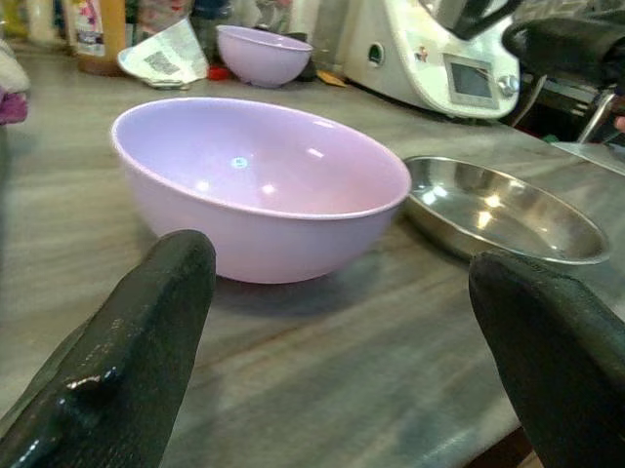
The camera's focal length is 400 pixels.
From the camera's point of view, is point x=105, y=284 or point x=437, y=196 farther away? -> When point x=437, y=196 and point x=105, y=284 are compared by camera distance, the farther is point x=437, y=196.
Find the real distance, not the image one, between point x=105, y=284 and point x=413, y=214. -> The segment joining point x=105, y=284 and point x=413, y=214 has a length of 7.7 inches.
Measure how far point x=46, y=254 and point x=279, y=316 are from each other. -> The distance from point x=46, y=254 to point x=279, y=316 is 4.7 inches.
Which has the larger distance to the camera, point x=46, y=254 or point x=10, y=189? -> Looking at point x=46, y=254 and point x=10, y=189, the one further back is point x=10, y=189.
